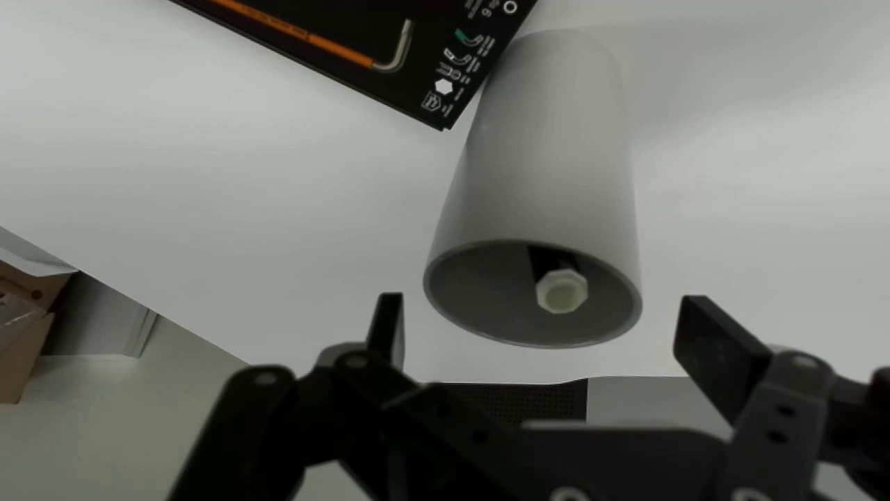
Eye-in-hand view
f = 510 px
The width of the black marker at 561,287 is 14 mm.
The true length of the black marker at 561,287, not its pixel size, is 22 mm.
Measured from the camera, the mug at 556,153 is 187 mm away.
